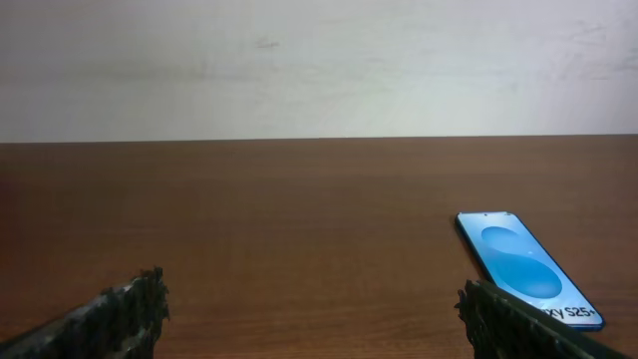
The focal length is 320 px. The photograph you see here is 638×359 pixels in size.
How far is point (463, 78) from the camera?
23.12 inches

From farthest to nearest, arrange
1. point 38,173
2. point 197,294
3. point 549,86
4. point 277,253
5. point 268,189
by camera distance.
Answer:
point 549,86 → point 38,173 → point 268,189 → point 277,253 → point 197,294

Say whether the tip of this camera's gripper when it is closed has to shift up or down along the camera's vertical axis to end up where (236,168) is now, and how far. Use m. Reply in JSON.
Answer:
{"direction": "up", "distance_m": 0.054}

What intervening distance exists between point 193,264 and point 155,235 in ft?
0.254

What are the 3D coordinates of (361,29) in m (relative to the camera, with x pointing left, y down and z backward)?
(-0.070, -0.254, -0.542)

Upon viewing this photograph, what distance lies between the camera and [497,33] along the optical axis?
0.553m

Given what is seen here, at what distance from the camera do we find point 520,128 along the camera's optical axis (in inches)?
25.12

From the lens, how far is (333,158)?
559 millimetres

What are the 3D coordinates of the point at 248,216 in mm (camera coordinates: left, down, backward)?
(90, 46, -414)

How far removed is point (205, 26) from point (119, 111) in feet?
0.753

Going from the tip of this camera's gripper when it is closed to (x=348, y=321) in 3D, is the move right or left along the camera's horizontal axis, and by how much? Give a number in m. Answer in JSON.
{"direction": "right", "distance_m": 0.026}

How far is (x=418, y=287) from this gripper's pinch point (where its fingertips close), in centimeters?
25.2

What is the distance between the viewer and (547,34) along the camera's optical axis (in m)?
0.556

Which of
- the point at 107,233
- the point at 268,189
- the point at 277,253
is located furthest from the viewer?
the point at 268,189

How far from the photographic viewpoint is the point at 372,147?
59.6cm

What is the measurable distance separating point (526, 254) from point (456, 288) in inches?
3.80

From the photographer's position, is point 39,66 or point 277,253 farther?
point 39,66

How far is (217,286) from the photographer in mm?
316

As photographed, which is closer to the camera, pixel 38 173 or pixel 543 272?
pixel 543 272

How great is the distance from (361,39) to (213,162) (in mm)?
326

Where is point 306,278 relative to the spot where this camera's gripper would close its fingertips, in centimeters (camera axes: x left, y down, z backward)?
(1.2, 6.5, -23.1)

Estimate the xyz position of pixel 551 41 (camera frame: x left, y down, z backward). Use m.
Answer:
(-0.407, -0.244, -0.561)

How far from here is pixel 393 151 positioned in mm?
583

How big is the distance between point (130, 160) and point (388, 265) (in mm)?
466

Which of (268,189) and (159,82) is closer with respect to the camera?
(268,189)

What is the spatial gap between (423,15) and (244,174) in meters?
0.393

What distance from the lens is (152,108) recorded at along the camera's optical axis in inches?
23.23
